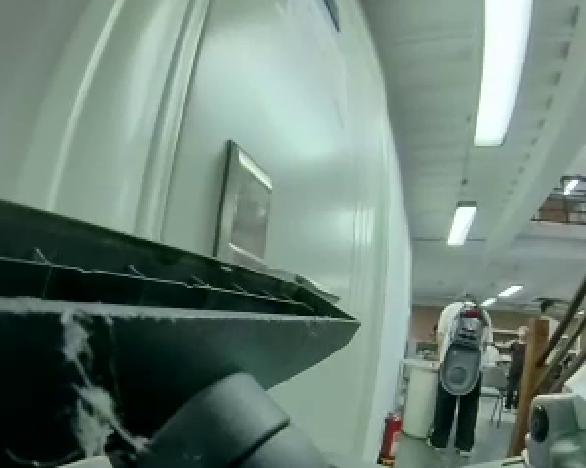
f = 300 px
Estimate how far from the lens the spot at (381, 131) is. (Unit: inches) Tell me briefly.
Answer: The estimated depth of the spot at (381, 131) from the camera is 50.2in.
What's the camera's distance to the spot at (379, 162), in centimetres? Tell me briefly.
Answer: From where the picture was taken, the spot at (379, 162) is about 116.6cm away.
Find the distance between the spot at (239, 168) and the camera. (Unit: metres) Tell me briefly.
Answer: The z-distance from the camera to the spot at (239, 168) is 0.279m.
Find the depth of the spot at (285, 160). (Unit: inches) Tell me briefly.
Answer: The z-distance from the camera to the spot at (285, 160) is 15.5in.
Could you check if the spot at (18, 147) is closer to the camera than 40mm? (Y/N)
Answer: N.
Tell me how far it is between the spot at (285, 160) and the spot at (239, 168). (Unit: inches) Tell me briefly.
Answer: The straight-line distance between the spot at (285, 160) and the spot at (239, 168) is 4.9in.
